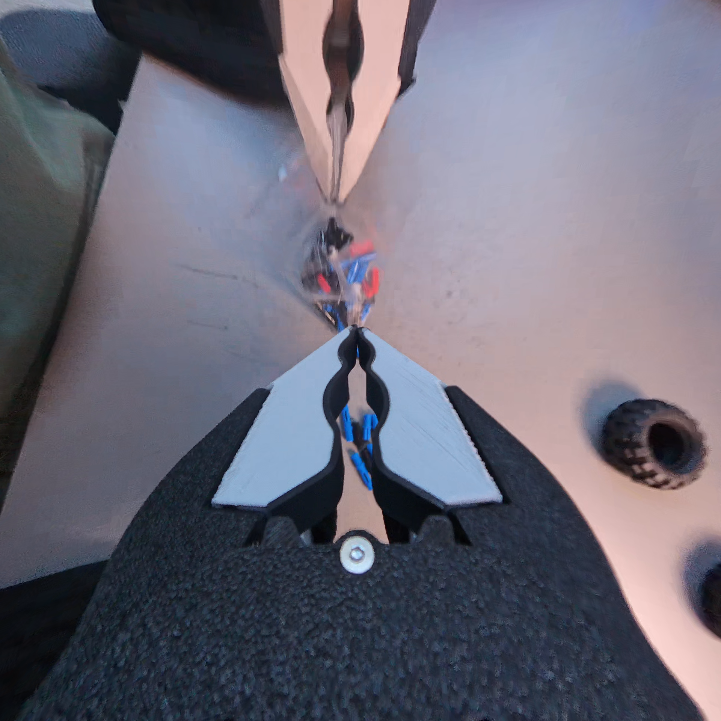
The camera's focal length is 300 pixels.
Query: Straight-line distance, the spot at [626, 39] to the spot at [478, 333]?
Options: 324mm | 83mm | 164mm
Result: 324mm
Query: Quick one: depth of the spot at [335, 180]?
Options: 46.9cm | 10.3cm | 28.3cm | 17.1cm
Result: 17.1cm
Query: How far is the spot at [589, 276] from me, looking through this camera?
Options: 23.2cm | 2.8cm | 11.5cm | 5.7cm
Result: 23.2cm
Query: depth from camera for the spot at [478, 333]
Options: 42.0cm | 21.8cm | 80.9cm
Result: 21.8cm
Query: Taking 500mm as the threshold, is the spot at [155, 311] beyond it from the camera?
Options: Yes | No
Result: No
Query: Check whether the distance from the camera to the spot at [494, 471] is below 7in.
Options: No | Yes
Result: Yes
